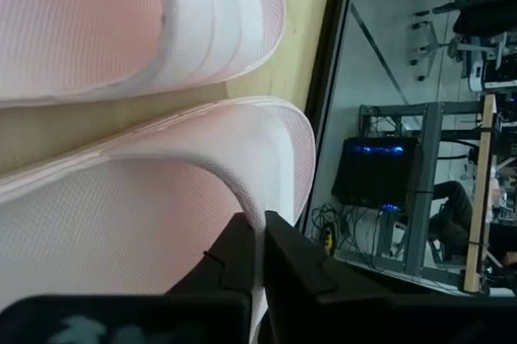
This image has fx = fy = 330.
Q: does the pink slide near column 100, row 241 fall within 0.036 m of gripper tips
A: No
